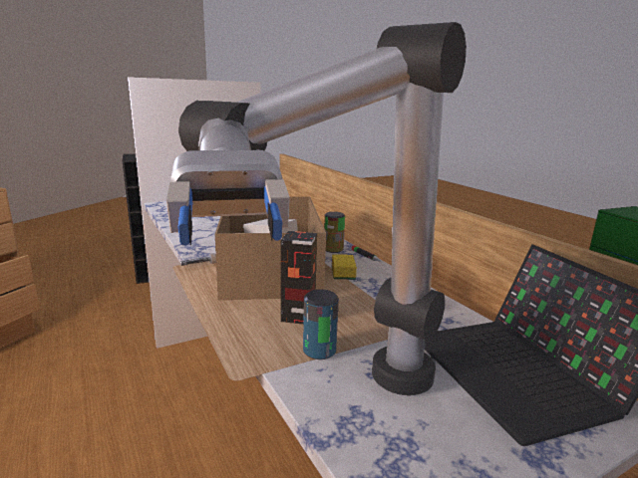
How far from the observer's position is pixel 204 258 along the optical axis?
1267mm

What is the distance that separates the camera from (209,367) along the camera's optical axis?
6.630 ft

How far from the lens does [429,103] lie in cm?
58.1

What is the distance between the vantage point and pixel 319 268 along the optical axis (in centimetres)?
106.7

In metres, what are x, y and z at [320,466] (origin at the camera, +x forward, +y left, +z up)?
(0.618, -0.002, -0.322)

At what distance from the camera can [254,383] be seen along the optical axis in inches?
75.62

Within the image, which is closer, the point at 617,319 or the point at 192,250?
the point at 617,319

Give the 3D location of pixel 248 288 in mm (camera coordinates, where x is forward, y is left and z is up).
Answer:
(1062, 171, -120)

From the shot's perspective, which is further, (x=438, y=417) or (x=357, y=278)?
(x=357, y=278)

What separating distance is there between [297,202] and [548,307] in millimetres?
784

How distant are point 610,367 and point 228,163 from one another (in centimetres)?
72.0

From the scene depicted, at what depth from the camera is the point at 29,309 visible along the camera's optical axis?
2121 mm

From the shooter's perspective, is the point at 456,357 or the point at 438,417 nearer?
the point at 438,417

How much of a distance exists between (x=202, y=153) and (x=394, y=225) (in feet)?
1.092

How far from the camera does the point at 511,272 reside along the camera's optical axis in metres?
1.080

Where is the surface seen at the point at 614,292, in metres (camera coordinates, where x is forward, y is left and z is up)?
(0.765, -0.518, -0.093)

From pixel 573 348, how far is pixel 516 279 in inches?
7.55

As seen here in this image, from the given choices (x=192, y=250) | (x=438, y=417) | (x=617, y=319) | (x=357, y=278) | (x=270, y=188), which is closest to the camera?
(x=270, y=188)

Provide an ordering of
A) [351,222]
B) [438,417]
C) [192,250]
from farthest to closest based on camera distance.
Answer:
[351,222], [192,250], [438,417]

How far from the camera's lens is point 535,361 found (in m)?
0.833

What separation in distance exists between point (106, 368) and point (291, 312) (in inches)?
56.78

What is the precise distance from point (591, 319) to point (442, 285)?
528mm

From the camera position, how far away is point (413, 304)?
0.708m
